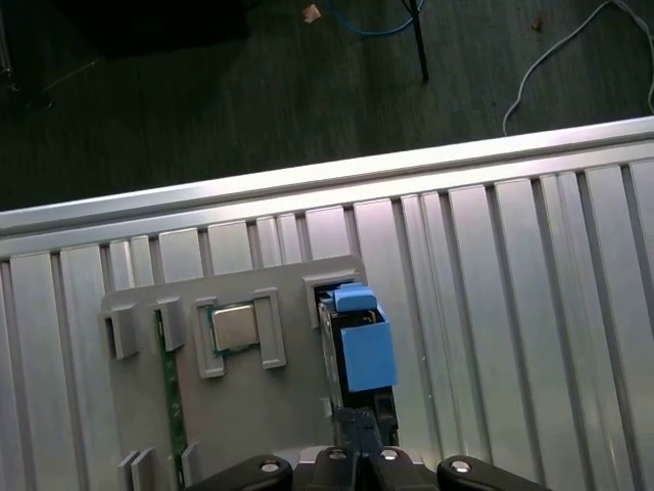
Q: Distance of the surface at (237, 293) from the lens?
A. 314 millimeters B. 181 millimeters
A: A. 314 millimeters
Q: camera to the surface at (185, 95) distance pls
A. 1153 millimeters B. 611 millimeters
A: A. 1153 millimeters
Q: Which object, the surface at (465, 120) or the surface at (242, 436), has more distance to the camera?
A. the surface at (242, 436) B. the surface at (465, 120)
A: B. the surface at (465, 120)
